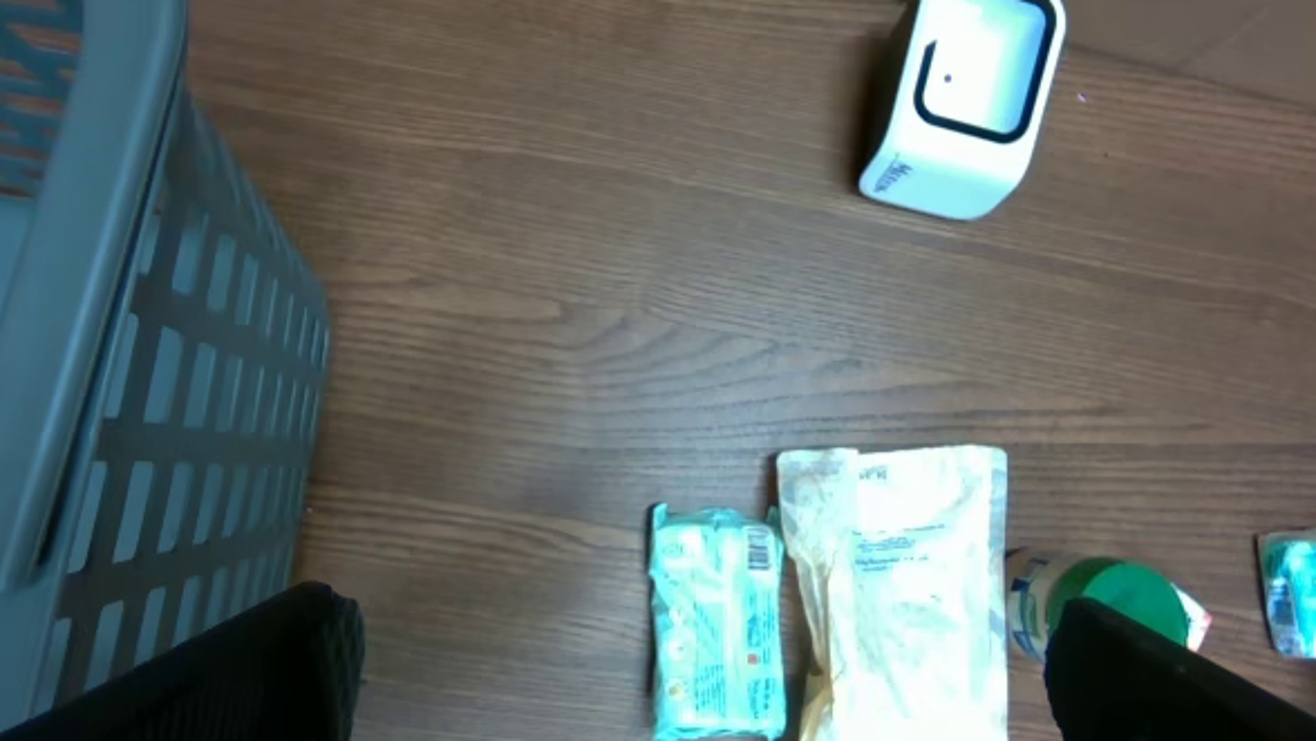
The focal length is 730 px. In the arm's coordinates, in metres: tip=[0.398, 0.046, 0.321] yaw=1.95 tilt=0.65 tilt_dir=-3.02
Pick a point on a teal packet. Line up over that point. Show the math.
Teal packet: pixel (719, 551)
Where the gripper would land: (588, 525)
Error right in the image ~ 0.071 m
Error up in the image ~ -0.013 m
Image right, in the arm's axes = (cos(yaw), sin(yaw)) = (cos(1.95), sin(1.95)) = (-0.370, 0.929)
Image up, in the arm's axes = (-sin(yaw), cos(yaw)) = (-0.929, -0.370)
Move = error right * image right + error up * image up = 0.071 * (-0.370, 0.929) + (-0.013) * (-0.929, -0.370) = (-0.014, 0.071) m
Target = tip + move = (0.398, 0.046) + (-0.014, 0.071) = (0.384, 0.117) m
Length of the move = sqrt((-0.014)**2 + 0.071**2) = 0.072 m
Lined up before the move (within 0.02 m)? 0.072 >= 0.02, so no
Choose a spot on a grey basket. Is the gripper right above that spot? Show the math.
Grey basket: pixel (155, 312)
Where the gripper would land: (588, 525)
Error right in the image ~ -0.121 m
Error up in the image ~ 0.062 m
Image right, in the arm's axes = (cos(yaw), sin(yaw)) = (cos(1.95), sin(1.95)) = (-0.370, 0.929)
Image up, in the arm's axes = (-sin(yaw), cos(yaw)) = (-0.929, -0.370)
Move = error right * image right + error up * image up = -0.121 * (-0.370, 0.929) + 0.062 * (-0.929, -0.370) = (-0.013, -0.135) m
Target = tip + move = (0.398, 0.046) + (-0.013, -0.135) = (0.385, -0.089) m
Length of the move = sqrt((-0.013)**2 + (-0.135)**2) = 0.136 m
Lined up (within 0.02 m)? 0.136 >= 0.02, so no
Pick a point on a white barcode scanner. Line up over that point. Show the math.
White barcode scanner: pixel (976, 41)
Where the gripper would land: (588, 525)
Error right in the image ~ 0.208 m
Error up in the image ~ 0.274 m
Image right, in the arm's axes = (cos(yaw), sin(yaw)) = (cos(1.95), sin(1.95)) = (-0.370, 0.929)
Image up, in the arm's axes = (-sin(yaw), cos(yaw)) = (-0.929, -0.370)
Move = error right * image right + error up * image up = 0.208 * (-0.370, 0.929) + 0.274 * (-0.929, -0.370) = (-0.332, 0.092) m
Target = tip + move = (0.398, 0.046) + (-0.332, 0.092) = (0.066, 0.138) m
Length of the move = sqrt((-0.332)**2 + 0.092**2) = 0.345 m
Lined up before the move (within 0.02 m)? 0.345 >= 0.02, so no
